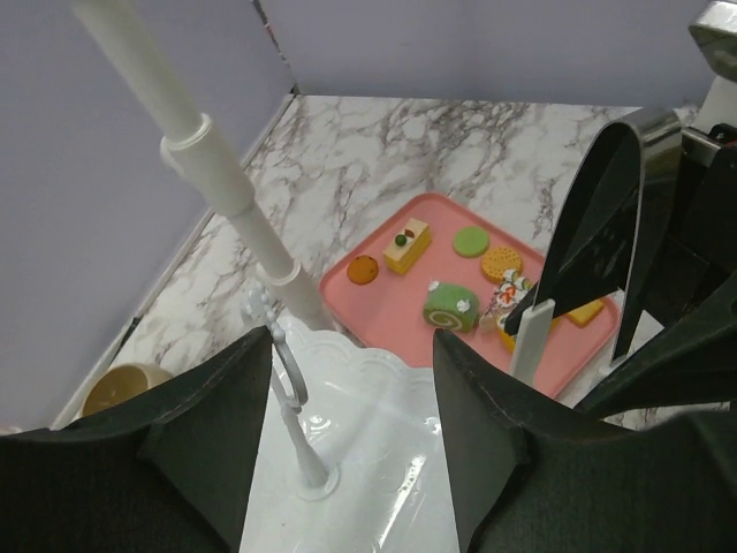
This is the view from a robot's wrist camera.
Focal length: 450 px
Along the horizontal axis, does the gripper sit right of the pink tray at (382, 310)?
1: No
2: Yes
1
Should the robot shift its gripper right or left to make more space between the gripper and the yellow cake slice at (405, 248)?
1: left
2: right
1
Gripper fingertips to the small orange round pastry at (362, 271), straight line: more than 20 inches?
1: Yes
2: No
2
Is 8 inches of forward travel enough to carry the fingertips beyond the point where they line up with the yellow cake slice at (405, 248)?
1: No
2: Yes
1
